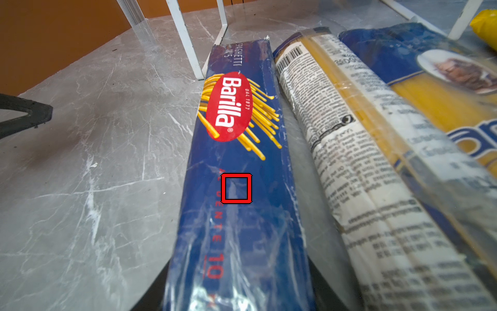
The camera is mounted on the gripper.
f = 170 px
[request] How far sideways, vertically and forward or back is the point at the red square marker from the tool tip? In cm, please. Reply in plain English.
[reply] The move that takes the tool tip to the point at the red square marker, in its own frame, is 0.2 cm left, 3.8 cm up and 0.1 cm forward.
